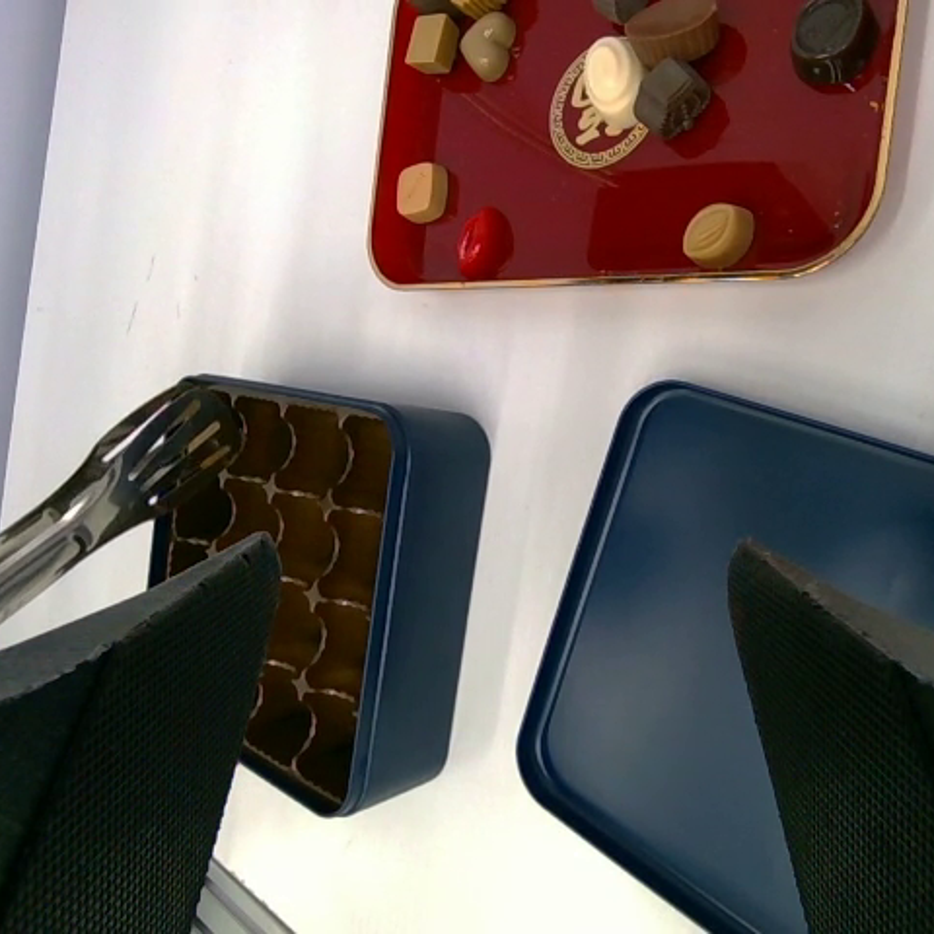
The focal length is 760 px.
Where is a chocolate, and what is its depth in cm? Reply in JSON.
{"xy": [674, 96], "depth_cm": 28.0}
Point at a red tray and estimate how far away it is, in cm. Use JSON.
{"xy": [790, 150], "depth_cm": 27.4}
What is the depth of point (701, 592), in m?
0.29
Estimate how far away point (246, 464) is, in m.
0.40
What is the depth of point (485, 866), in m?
0.35
